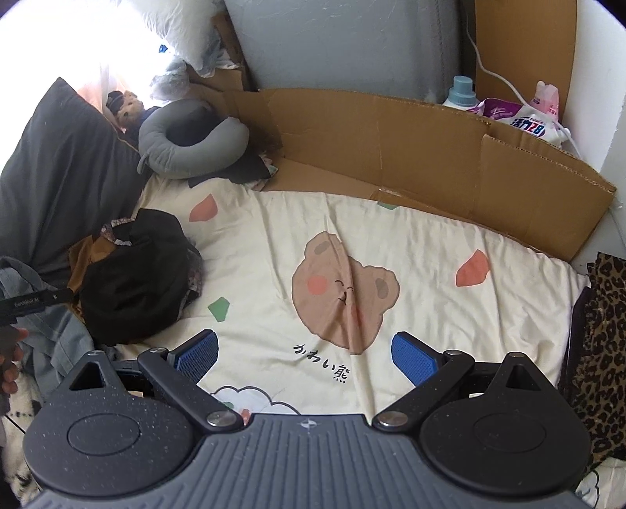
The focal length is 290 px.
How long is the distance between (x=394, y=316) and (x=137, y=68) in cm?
96.0

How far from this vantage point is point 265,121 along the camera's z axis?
2.237 ft

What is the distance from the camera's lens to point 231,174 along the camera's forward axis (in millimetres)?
670

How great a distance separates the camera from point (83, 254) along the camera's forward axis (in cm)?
57.7

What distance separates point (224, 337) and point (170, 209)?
1.162 ft

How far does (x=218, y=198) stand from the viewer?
62.7cm

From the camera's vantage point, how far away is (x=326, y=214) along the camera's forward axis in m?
0.58

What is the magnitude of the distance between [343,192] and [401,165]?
0.15 metres

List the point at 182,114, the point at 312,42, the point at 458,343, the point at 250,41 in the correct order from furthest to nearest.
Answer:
1. the point at 182,114
2. the point at 250,41
3. the point at 312,42
4. the point at 458,343

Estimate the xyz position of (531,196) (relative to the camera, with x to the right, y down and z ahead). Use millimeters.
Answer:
(356, -112, 359)

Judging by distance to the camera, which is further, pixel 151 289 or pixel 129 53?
pixel 129 53

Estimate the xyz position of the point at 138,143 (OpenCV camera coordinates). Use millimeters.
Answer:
(-456, -324, 621)

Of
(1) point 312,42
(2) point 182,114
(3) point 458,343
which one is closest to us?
(3) point 458,343

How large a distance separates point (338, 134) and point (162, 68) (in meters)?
0.51

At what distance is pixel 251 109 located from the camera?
0.66 metres

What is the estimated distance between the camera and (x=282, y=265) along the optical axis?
0.54m

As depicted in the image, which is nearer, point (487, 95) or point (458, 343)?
point (458, 343)

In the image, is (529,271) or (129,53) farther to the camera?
(129,53)

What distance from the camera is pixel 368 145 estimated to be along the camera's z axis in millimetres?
553

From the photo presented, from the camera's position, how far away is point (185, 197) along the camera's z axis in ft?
2.08

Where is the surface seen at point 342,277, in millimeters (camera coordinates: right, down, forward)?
(53, 19, 493)

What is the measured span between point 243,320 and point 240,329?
0.02m

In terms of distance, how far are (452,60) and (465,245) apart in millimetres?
407
